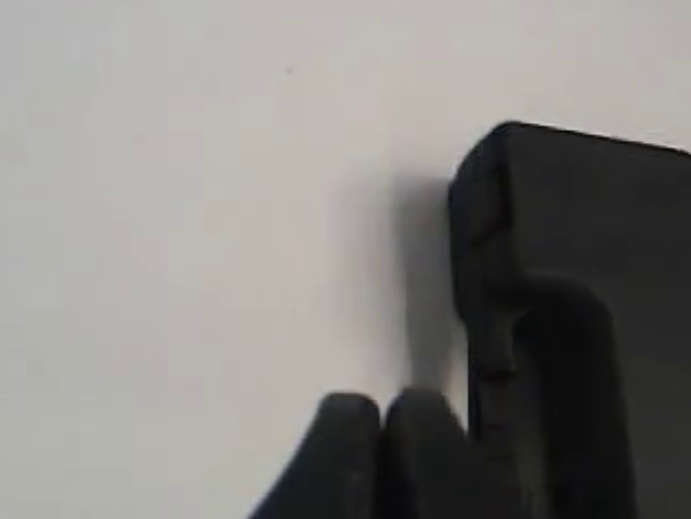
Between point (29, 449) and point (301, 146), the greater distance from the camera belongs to point (301, 146).
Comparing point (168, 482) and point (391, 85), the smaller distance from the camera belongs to point (168, 482).
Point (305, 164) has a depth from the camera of 50.0cm.
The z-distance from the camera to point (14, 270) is 43.8cm.
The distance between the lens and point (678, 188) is 48.2cm.
